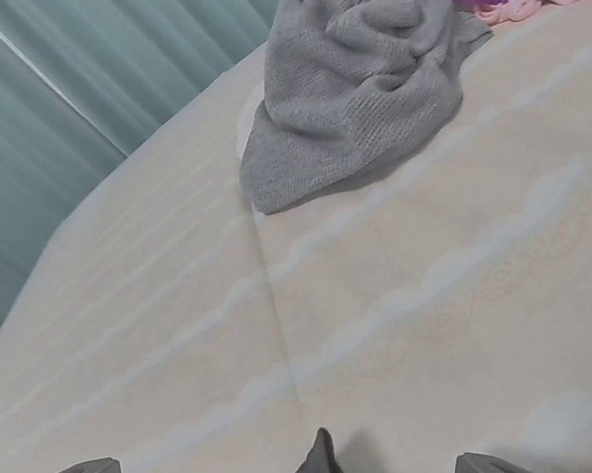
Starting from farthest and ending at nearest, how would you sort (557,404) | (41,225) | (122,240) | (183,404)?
1. (41,225)
2. (122,240)
3. (183,404)
4. (557,404)

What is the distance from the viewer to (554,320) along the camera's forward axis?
4.44 inches

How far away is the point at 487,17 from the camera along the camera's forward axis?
28.1 centimetres

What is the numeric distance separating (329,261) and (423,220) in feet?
0.182

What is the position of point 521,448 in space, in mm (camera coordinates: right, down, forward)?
(72, 64, 93)

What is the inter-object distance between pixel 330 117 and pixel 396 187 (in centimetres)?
5.8

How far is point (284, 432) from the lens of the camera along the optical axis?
0.147 meters

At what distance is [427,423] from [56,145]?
1.762 meters

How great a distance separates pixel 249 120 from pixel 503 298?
0.298 metres

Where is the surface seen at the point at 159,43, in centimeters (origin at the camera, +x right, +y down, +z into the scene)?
(-50.7, -74.3, 127.9)

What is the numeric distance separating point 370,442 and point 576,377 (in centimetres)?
7.6

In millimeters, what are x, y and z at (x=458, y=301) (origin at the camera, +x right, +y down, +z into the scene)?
(67, 25, 142)

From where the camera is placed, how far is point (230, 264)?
0.266 m

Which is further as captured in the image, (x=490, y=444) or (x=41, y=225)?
(x=41, y=225)

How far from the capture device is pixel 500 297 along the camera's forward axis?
131mm

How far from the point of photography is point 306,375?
0.162 m

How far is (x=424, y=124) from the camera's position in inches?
8.52

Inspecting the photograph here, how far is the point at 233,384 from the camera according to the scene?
186 mm

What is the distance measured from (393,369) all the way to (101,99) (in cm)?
159.0

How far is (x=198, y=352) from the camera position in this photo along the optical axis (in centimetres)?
22.3

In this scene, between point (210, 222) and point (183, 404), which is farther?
point (210, 222)

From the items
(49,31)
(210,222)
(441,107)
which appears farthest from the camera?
(49,31)

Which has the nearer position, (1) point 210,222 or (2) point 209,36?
(1) point 210,222
